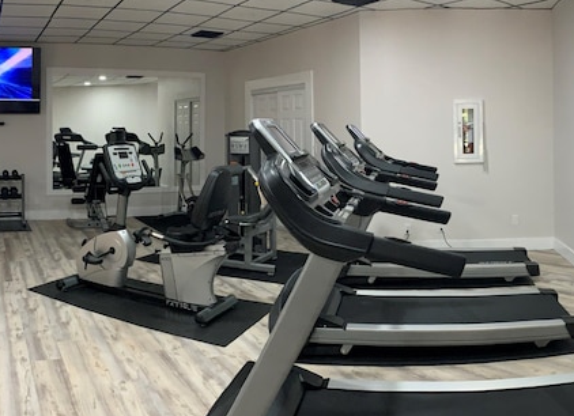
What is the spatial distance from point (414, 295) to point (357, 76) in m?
3.11

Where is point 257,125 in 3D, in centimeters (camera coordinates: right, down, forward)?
(-9, -27, 210)

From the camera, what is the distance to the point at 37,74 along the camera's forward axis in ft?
28.9

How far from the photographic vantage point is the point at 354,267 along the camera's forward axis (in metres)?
5.03

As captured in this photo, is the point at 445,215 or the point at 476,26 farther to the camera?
the point at 476,26

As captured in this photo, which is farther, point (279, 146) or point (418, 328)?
point (418, 328)

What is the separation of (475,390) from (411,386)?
0.85ft

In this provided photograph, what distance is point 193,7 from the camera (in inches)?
256

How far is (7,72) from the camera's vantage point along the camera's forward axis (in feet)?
28.6

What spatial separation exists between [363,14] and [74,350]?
442 centimetres

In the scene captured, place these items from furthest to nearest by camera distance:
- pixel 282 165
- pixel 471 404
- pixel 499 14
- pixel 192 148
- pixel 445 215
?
pixel 192 148
pixel 499 14
pixel 445 215
pixel 471 404
pixel 282 165

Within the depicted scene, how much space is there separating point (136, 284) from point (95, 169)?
3.33 m

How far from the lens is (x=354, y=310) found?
3.88m

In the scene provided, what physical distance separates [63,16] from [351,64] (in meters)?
3.15

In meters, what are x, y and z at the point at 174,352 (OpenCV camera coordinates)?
(-0.64, 0.83, 3.66)

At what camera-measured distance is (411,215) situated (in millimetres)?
3415

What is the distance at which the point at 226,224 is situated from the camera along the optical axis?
5.25 metres

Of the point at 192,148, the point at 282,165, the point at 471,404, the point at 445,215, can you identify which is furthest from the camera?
the point at 192,148

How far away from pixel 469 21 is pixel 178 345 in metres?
4.60

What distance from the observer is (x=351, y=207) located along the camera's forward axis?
3.24m

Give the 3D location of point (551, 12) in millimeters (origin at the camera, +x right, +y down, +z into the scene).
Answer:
(2670, -1965, 6459)

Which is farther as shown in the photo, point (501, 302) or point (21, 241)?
point (21, 241)

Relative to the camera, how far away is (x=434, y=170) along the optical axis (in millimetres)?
4703
